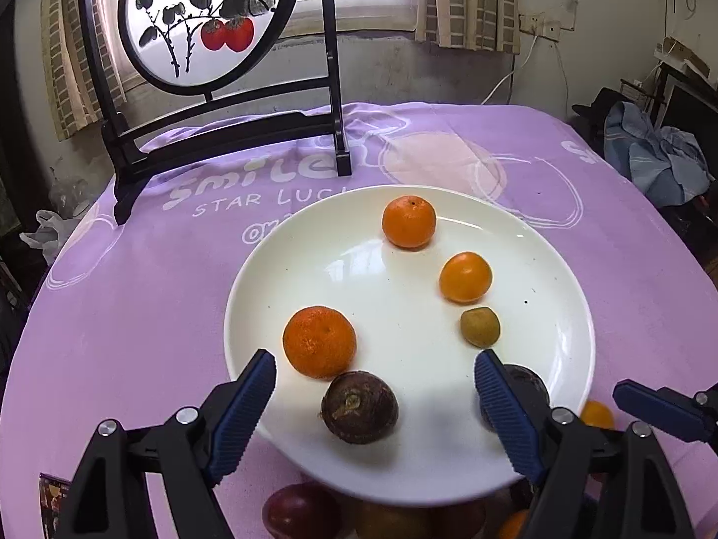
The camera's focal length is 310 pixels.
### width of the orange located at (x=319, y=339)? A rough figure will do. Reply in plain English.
From the image, the width of the orange located at (x=319, y=339) is estimated at 4 cm.

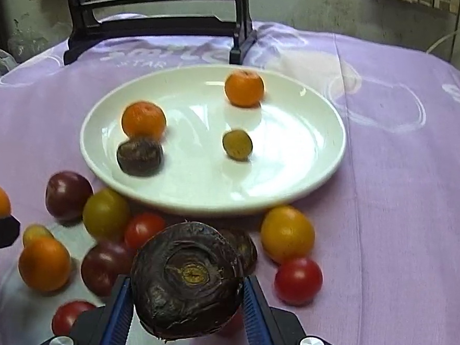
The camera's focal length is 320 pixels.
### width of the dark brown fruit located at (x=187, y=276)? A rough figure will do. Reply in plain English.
From the image, the width of the dark brown fruit located at (x=187, y=276) is estimated at 4 cm.

